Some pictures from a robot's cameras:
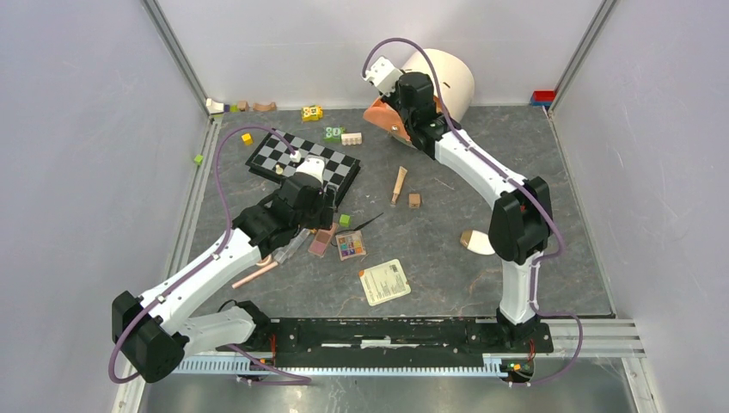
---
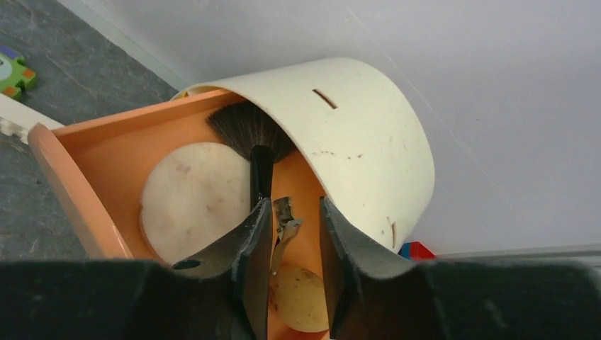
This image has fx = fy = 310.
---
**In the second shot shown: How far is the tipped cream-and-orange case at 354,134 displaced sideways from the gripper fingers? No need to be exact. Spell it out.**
right four centimetres

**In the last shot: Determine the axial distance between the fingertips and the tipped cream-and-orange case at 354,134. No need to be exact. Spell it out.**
seven centimetres

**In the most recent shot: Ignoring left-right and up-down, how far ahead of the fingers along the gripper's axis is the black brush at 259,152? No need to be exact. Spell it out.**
seven centimetres

